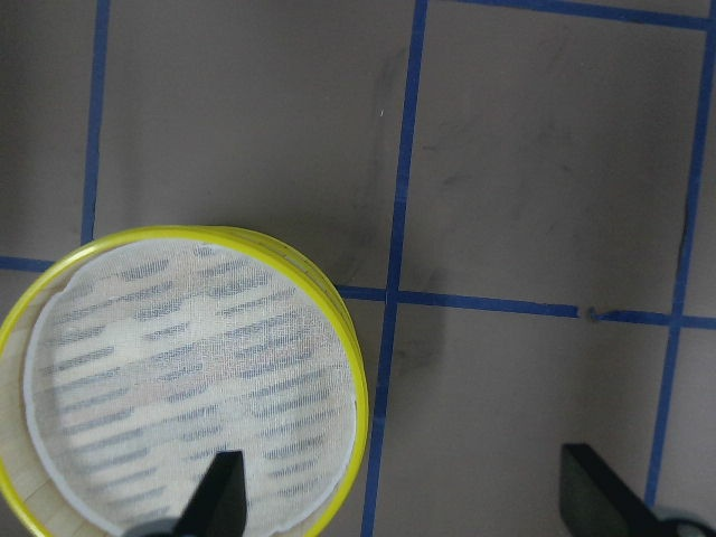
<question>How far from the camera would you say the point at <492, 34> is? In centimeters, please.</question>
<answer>Estimated at 41.0 centimeters.</answer>
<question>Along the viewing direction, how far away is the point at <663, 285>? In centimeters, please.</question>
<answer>About 42.9 centimeters.</answer>
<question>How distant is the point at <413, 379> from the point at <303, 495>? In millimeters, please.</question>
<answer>Around 133 millimeters.</answer>
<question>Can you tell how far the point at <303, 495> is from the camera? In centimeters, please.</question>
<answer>33.6 centimeters, roughly.</answer>
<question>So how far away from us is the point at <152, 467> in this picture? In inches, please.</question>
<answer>Its depth is about 13.2 inches.</answer>
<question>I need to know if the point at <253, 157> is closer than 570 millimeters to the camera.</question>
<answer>Yes</answer>
